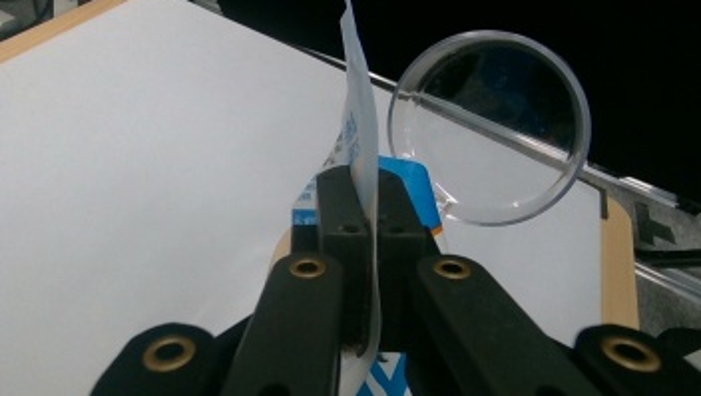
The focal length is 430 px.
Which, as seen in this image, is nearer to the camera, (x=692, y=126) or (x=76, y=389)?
(x=76, y=389)

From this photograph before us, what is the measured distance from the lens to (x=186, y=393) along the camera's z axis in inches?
2.05

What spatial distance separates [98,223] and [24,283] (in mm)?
53

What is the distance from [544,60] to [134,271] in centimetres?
24.0

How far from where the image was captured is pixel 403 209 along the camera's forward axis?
0.327ft

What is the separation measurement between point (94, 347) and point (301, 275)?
0.206 m

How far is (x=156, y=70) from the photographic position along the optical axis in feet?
1.230

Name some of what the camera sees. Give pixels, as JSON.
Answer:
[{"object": "bag", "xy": [357, 124]}]

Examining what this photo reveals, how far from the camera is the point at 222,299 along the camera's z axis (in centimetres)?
25.7

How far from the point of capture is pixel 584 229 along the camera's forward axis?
39.0 cm

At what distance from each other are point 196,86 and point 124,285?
197 millimetres

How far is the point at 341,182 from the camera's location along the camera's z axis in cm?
11.6

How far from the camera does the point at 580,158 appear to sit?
0.528 ft

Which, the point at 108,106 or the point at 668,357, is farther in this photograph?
the point at 108,106

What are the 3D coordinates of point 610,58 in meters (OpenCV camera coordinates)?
(0.532, -0.285, 0.922)

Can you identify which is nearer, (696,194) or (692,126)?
(692,126)

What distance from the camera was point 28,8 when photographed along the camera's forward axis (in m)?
1.421

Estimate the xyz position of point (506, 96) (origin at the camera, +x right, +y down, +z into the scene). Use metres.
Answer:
(0.063, -0.041, 0.181)
